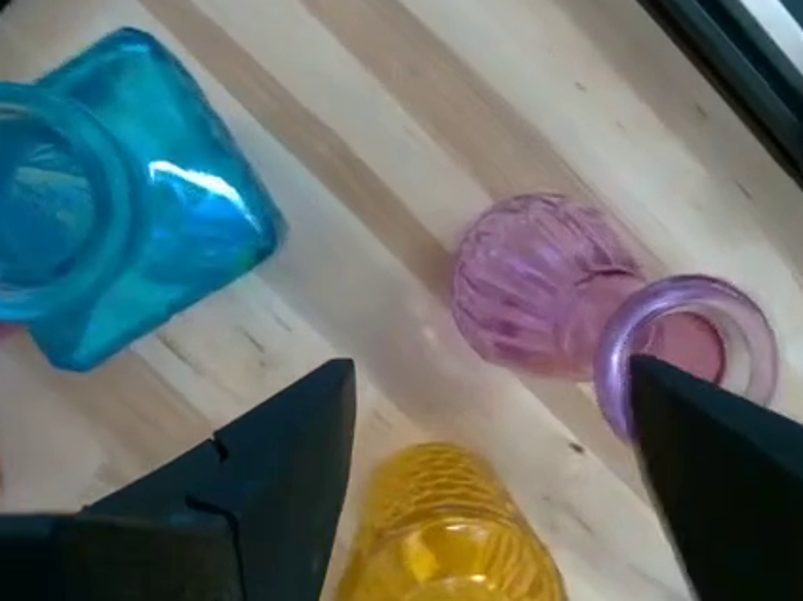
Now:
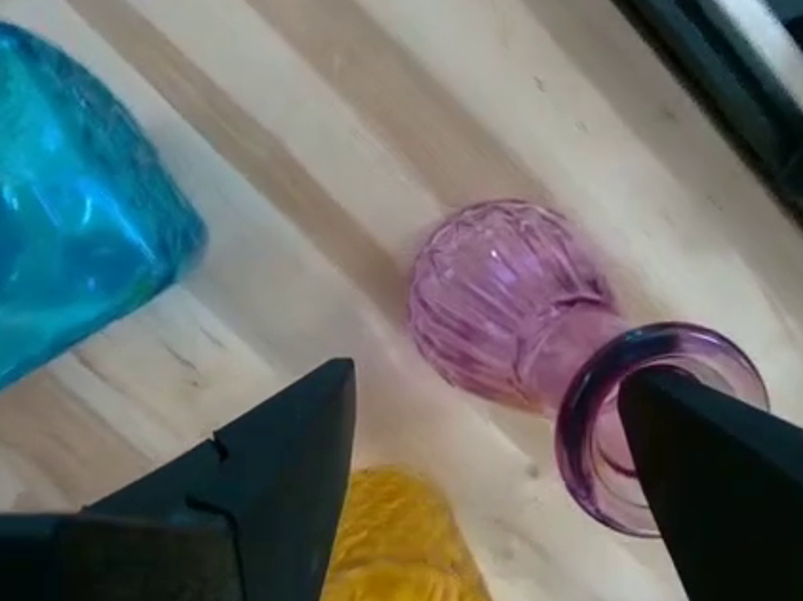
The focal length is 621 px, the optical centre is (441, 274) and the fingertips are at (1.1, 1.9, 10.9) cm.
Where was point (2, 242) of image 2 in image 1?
[145, 212]
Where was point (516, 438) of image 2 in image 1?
[558, 412]
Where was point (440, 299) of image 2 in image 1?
[485, 275]
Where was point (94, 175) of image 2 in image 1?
[213, 160]
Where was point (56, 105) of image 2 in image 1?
[181, 100]
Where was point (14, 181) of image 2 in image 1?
[152, 162]
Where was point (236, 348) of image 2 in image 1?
[301, 331]
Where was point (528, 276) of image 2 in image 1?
[564, 252]
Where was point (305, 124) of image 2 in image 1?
[367, 126]
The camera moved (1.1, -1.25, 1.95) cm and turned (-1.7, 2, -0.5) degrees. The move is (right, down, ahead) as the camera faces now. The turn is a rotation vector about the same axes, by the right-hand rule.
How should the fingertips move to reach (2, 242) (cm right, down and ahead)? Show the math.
Same point in image 1: (145, 212)
Lens distortion: small
Corrected for the turn = (145, 212) rotated by (1.7, -2, 0.5) degrees = (117, 189)
Shift in x = 117 - 2 = 115 px
Pixels from centre = 117 - 441 = -324 px
Depth = (focal length * move right - pixels from centre * move ahead) / shift = (621 * 1.1 - (-324) * 1.95) / 115 = (683.1 - (-631.8)) / 115 = 1314.9 / 115 = 11.4 cm
Right of the camera = (x - centre x) * depth / focal length = (2 - 441) * 11.4 / 621 = -8.1 cm
Down from the camera = (y - centre y) * depth / focal length = (242 - 274) * 11.4 / 621 = -0.6 cm
Offset = (right, down, depth) - fingertips = (-8.1, -0.6, 11.4) - (1.1, 1.9, 10.9) = (-9.2, -2.5, 0.5) cm
If I closed now, would that point be between the fingertips? no
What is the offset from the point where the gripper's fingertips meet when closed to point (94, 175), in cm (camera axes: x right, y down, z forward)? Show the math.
Same point in image 1: (213, 160)
Lens distortion: small
Corrected for the turn = (213, 160) rotated by (1.7, -2, 0.5) degrees = (188, 137)
Shift in x = 188 - 94 = 94 px
Pixels from centre = 188 - 441 = -253 px
Depth = (focal length * move right - pixels from centre * move ahead) / shift = (621 * 1.1 - (-253) * 1.95) / 94 = (683.1 - (-493.35)) / 94 = 1176.45 / 94 = 12.5 cm
Right of the camera = (x - centre x) * depth / focal length = (94 - 441) * 12.5 / 621 = -7.0 cm
Down from the camera = (y - centre y) * depth / focal length = (175 - 274) * 12.5 / 621 = -2.0 cm
Offset = (right, down, depth) - fingertips = (-7.0, -2.0, 12.5) - (1.1, 1.9, 10.9) = (-8.1, -3.9, 1.6) cm
If I closed now, would that point be between the fingertips? no
